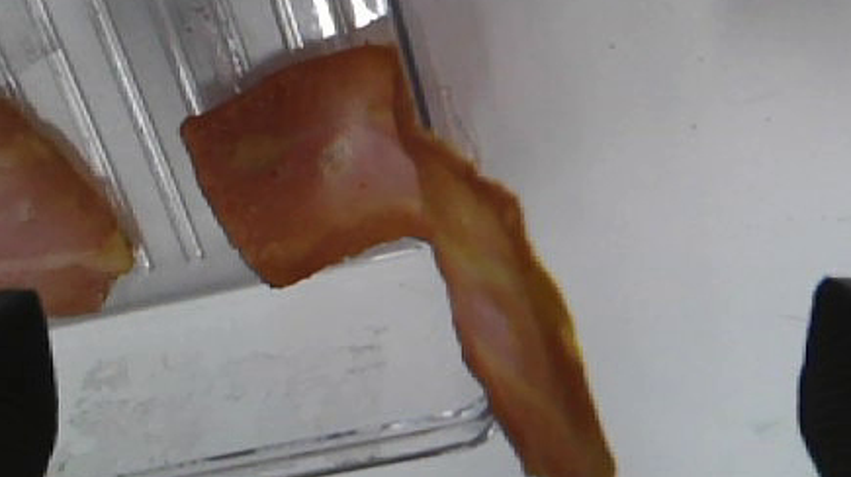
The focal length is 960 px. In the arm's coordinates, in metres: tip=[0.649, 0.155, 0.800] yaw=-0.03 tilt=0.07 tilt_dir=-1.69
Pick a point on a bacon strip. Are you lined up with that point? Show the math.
Bacon strip: at (319, 167)
Going straight down, the gripper lands at: (423, 106)
Gap right in the picture ≈ -0.020 m
Gap up in the picture ≈ -0.012 m
Picture right, in the arm's axes = (cos(yaw), sin(yaw)) = (cos(-0.03), sin(-0.03)) = (1.000, -0.030)
Picture up, in the arm's axes = (-sin(yaw), cos(yaw)) = (0.030, 1.000)
Move = gap right * picture right + gap up * picture up = -0.020 * (1.000, -0.030) + (-0.012) * (0.030, 1.000) = (-0.020, -0.011) m
Goal = tip + move = (0.649, 0.155) + (-0.020, -0.011) = (0.629, 0.144) m
Distance to move = sqrt((-0.020)^2 + (-0.011)^2) = 0.023 m
Lined up (within 0.02 m)? 0.023 >= 0.02, so no
